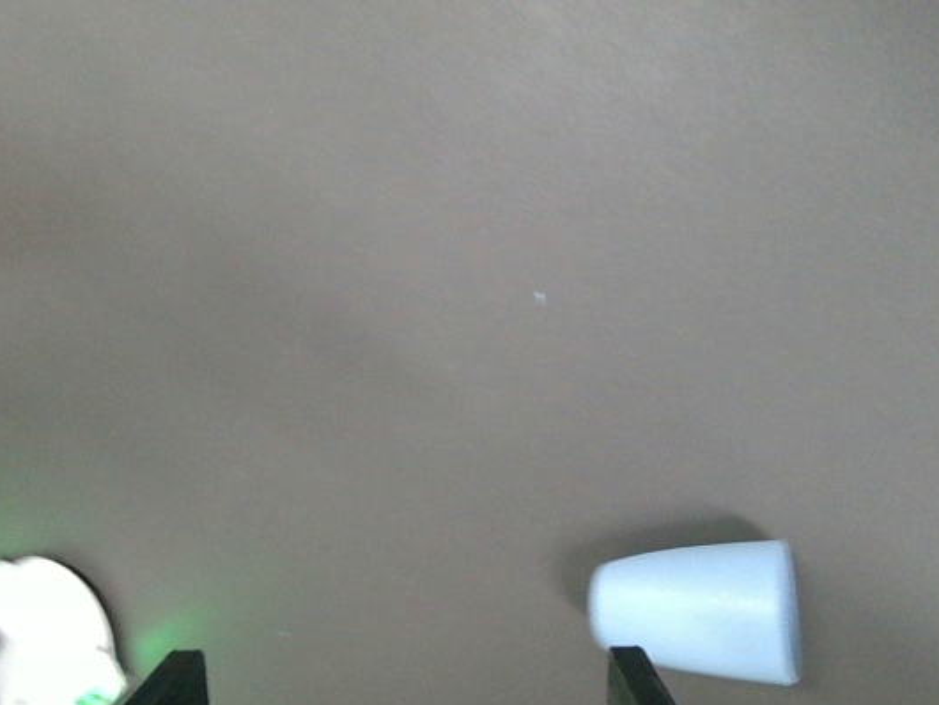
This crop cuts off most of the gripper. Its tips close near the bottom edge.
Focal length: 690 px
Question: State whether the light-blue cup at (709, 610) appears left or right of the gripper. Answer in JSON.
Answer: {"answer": "right"}

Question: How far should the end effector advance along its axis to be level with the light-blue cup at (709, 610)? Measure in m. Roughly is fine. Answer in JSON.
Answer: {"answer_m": 0.21}

